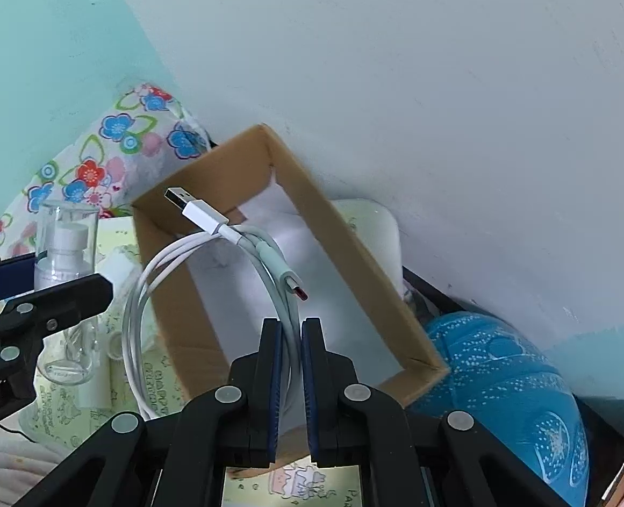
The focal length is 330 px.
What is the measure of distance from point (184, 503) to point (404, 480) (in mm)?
38

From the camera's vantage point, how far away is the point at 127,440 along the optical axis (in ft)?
0.171

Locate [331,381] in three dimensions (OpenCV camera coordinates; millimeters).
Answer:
(5, 33, 82)

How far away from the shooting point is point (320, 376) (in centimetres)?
8.3

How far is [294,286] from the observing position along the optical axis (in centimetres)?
12.0

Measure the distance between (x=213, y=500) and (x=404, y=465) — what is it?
1.38 inches

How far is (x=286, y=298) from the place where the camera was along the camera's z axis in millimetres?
119

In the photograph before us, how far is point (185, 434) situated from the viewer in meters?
0.056

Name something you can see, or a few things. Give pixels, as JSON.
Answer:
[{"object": "box", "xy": [336, 231]}, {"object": "coiled white USB cable", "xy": [207, 252]}]

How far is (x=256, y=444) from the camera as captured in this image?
0.203ft

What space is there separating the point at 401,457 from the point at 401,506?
1.1 cm

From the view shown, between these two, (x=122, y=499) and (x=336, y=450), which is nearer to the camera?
(x=122, y=499)

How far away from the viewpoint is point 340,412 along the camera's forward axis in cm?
7.1

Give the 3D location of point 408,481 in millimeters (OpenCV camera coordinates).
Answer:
(18, 41, 47)

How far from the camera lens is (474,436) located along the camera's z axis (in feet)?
0.188
